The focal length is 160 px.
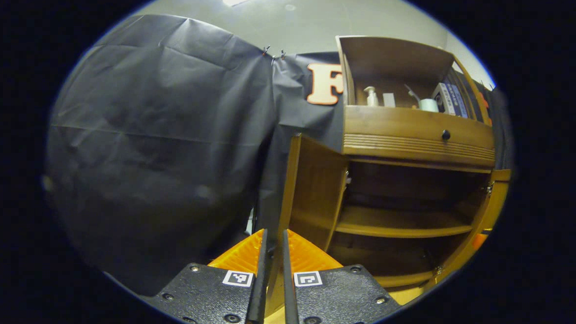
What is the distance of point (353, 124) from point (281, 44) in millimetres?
1243

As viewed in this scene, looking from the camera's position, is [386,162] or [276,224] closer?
[386,162]

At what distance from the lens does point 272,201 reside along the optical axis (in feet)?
2.391

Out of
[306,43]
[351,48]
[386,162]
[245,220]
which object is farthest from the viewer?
[306,43]

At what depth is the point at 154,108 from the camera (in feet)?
0.978

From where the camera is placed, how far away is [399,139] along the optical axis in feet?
1.007

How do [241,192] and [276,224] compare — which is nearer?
[241,192]

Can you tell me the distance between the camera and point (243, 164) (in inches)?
23.56

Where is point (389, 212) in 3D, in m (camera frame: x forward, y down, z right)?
(0.494, 0.223, 0.402)

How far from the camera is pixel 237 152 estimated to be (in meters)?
0.576

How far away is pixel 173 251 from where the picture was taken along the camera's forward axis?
0.380m

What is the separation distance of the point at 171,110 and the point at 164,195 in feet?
0.951

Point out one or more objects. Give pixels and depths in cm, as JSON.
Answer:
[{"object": "pump bottle", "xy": [370, 97], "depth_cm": 55.6}]

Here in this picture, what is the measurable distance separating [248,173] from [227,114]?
280 mm

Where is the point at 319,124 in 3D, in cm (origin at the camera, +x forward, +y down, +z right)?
(77.7, -21.6, 16.2)

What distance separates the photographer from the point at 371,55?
1.592 ft

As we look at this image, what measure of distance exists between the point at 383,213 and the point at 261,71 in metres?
0.969

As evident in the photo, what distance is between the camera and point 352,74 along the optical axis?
2.281ft
